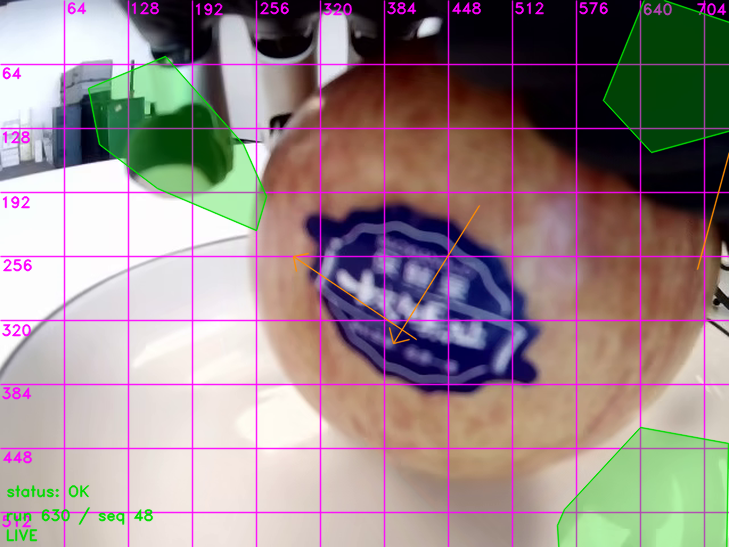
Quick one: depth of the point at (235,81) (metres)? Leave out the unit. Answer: 4.52
